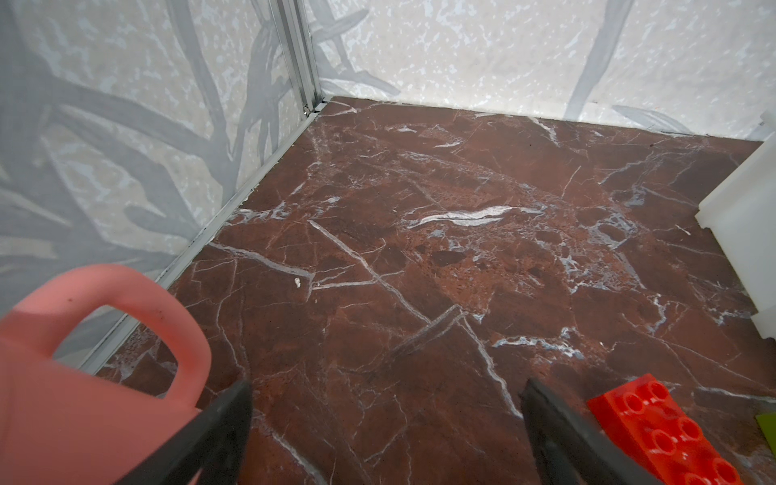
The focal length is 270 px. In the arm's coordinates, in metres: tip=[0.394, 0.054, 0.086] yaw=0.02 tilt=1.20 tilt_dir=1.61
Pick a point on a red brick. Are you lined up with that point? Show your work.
Red brick: pixel (663, 433)
Where the gripper would land if lowered straight down: (391, 438)
Offset right in the picture ≈ 0.134 m
Offset up in the picture ≈ -0.003 m
Picture right, in the arm's axes = (cos(yaw), sin(yaw)) = (cos(0.02), sin(0.02)) = (1.000, 0.020)
Picture up, in the arm's axes = (-sin(yaw), cos(yaw)) = (-0.020, 1.000)
Move = offset right × picture right + offset up × picture up = 0.134 × (1.000, 0.020) + (-0.003) × (-0.020, 1.000) = (0.134, 0.000) m
Goal = tip + move = (0.394, 0.054) + (0.134, 0.000) = (0.528, 0.054) m
Length of the move = √(0.134² + 0.000²) = 0.134 m
Lined up (within 0.02 m)? 0.134 ≥ 0.02, so no
